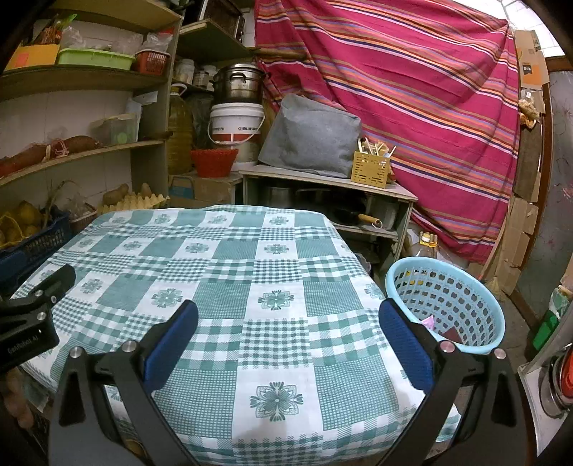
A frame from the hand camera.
**Question:** Point to the green-and-white checked cloth.
**Answer:** (229, 287)

**Question:** Do you see a white bucket anywhere? Write 1 for yes and 0 for no.
**Answer:** 1

**Question:** Find the striped red curtain. Give the pixel, then the depth in cm.
**Answer:** (412, 89), 90.6 centimetres

**Question:** depth from camera for the light blue plastic basket
I need it in cm.
**Answer:** ~38.2 centimetres

**Question:** Compute the depth of the point at (138, 311) in camera coordinates. I need it in cm.
**Answer:** ~24.1 centimetres

